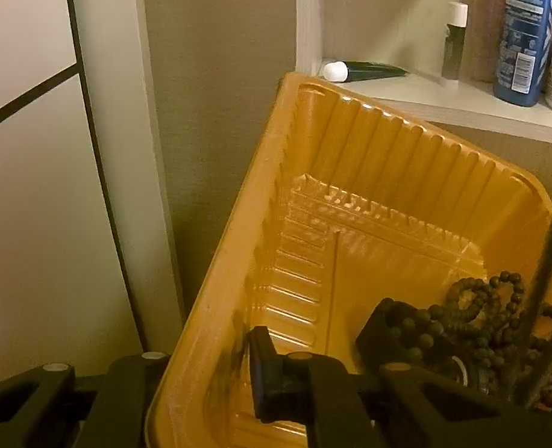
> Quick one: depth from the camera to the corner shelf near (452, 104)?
31.5 centimetres
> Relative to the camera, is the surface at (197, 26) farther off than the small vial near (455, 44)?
yes
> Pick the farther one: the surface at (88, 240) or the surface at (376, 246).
the surface at (88, 240)
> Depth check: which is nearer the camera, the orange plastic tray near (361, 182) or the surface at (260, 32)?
the orange plastic tray near (361, 182)
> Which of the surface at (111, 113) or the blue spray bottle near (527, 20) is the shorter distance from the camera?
the blue spray bottle near (527, 20)
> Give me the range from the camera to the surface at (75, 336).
43.5 centimetres
